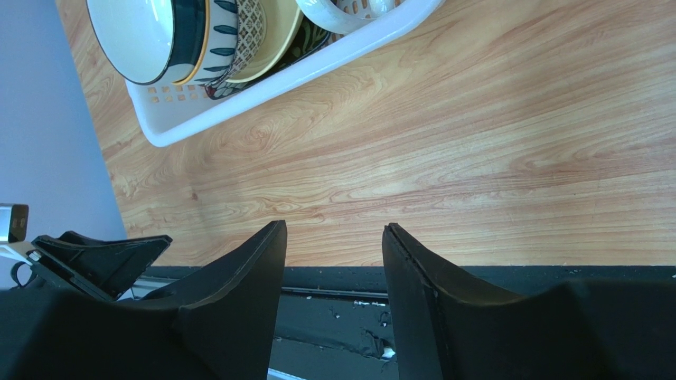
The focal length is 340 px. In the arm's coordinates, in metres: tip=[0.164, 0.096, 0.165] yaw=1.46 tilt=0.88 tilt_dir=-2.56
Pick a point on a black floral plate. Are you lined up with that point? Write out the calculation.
Black floral plate: pixel (311, 41)
Where the gripper would land if lowered straight down: (455, 171)
Gap right in the image ≈ -0.120 m
Gap up in the image ≈ 0.105 m
Image right, in the arm's axes = (cos(yaw), sin(yaw)) = (cos(1.46), sin(1.46)) = (0.111, 0.994)
Image up, in the arm's axes = (-sin(yaw), cos(yaw)) = (-0.994, 0.111)
Move = gap right * image right + gap up * image up = -0.120 * (0.111, 0.994) + 0.105 * (-0.994, 0.111) = (-0.118, -0.108) m
New position = tip + move = (0.164, 0.096) + (-0.118, -0.108) = (0.046, -0.012) m
Distance to move = sqrt((-0.118)^2 + (-0.108)^2) = 0.160 m
Lined up (within 0.02 m)? 0.160 >= 0.02, so no
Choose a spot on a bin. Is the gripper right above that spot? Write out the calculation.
Bin: pixel (262, 86)
Where the gripper would land if lowered straight down: (455, 171)
Gap right in the image ≈ -0.097 m
Gap up in the image ≈ 0.065 m
Image right, in the arm's axes = (cos(yaw), sin(yaw)) = (cos(1.46), sin(1.46)) = (0.111, 0.994)
Image up, in the arm's axes = (-sin(yaw), cos(yaw)) = (-0.994, 0.111)
Move = gap right * image right + gap up * image up = -0.097 * (0.111, 0.994) + 0.065 * (-0.994, 0.111) = (-0.075, -0.089) m
New position = tip + move = (0.164, 0.096) + (-0.075, -0.089) = (0.089, 0.007) m
Distance to move = sqrt((-0.075)^2 + (-0.089)^2) = 0.116 m
Lined up (within 0.02 m)? 0.116 >= 0.02, so no
